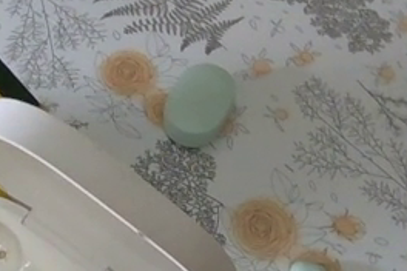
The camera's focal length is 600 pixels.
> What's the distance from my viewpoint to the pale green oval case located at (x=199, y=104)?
About 397 millimeters from the camera.
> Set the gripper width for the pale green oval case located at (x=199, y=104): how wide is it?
43 millimeters or so.
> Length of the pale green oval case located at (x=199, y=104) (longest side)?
It's 61 millimeters long.
